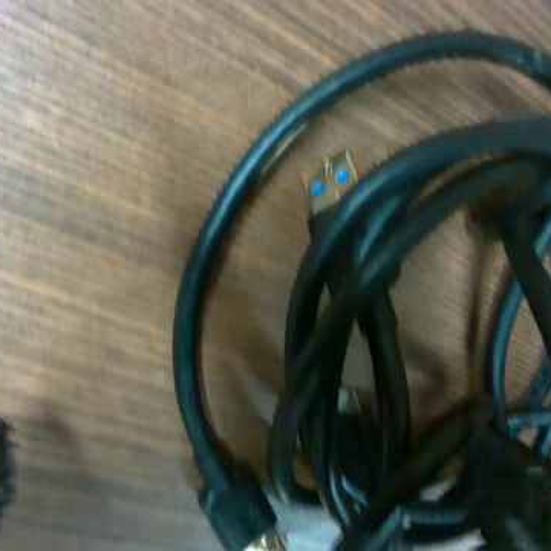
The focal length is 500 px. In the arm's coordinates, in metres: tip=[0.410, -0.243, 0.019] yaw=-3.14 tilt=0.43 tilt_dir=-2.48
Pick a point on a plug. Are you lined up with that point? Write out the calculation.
Plug: at (236, 505)
Where the gripper would land: (208, 398)
Offset right in the image ≈ 0.006 m
Offset up in the image ≈ -0.028 m
Image right, in the arm's axes = (cos(yaw), sin(yaw)) = (cos(-3.14), sin(-3.14)) = (-1.000, -0.002)
Image up, in the arm's axes = (-sin(yaw), cos(yaw)) = (0.002, -1.000)
Move = offset right · image right + offset up · image up = 0.006 · (-1.000, -0.002) + (-0.028) · (0.002, -1.000) = (-0.006, 0.028) m
Goal = tip + move = (0.410, -0.243) + (-0.006, 0.028) = (0.404, -0.215) m
Length of the move = √((-0.006)² + 0.028²) = 0.029 m
Lined up (within 0.02 m)? 0.029 ≥ 0.02, so no
